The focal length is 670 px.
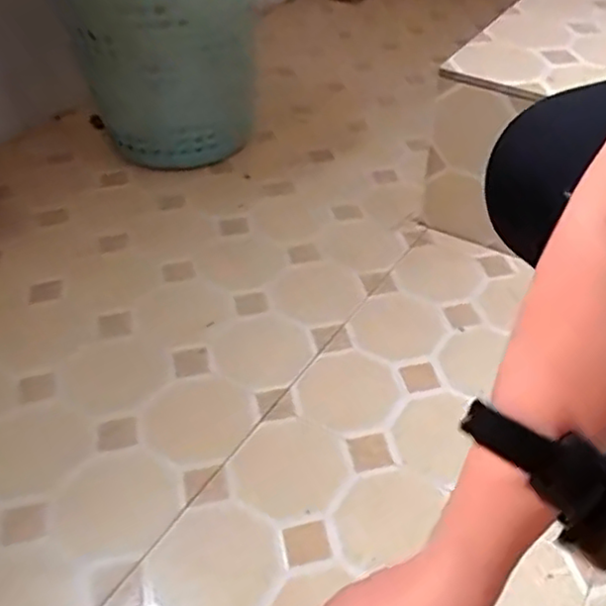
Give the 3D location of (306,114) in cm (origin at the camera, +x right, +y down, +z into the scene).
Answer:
(0.8, -28.3, 101.7)

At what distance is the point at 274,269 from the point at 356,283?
9.3 cm

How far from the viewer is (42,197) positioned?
32.76 inches

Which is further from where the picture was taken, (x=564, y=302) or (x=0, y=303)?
(x=0, y=303)

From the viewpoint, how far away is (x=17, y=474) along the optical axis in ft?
1.851

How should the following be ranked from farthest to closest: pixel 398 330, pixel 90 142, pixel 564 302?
pixel 90 142, pixel 398 330, pixel 564 302

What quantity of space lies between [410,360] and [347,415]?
90mm

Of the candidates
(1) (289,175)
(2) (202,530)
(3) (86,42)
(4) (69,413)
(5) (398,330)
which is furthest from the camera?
(1) (289,175)

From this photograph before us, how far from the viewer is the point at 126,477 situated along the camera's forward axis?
56.4 centimetres

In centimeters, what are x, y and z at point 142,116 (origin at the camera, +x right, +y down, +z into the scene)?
(-19.4, -22.8, 84.5)

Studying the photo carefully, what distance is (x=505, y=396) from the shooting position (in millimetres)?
343

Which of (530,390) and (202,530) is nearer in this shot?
(530,390)

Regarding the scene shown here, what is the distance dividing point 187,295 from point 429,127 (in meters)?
0.470

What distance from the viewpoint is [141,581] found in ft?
1.608

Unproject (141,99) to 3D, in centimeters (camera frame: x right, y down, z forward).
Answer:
(-19.1, -24.3, 82.8)

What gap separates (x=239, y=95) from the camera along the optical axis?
2.903 feet

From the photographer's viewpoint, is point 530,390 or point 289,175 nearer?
point 530,390

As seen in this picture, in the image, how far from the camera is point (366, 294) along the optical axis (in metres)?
0.715

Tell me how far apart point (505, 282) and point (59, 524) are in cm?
49.0

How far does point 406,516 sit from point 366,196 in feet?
1.514

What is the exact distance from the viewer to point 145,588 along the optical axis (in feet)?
1.592

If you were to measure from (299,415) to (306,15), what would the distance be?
964mm

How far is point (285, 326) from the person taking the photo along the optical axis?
681mm
